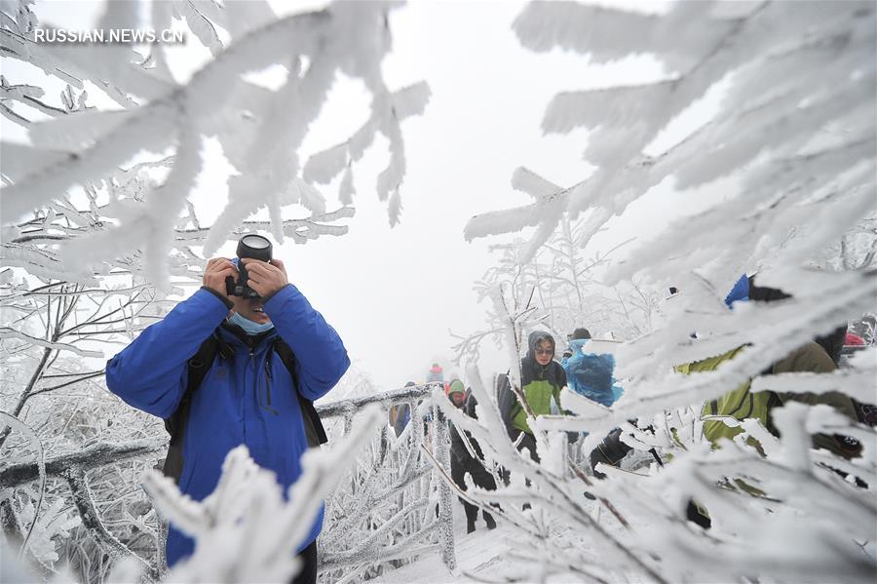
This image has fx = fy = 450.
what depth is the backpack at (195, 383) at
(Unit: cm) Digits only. 114.5
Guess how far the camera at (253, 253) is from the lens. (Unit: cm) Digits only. 114.6
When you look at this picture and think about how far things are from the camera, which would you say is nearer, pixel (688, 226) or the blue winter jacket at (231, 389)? pixel (688, 226)
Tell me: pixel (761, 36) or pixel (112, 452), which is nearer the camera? pixel (761, 36)
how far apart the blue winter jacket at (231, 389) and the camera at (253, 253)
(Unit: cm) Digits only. 35.0
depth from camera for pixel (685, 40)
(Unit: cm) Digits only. 47.8
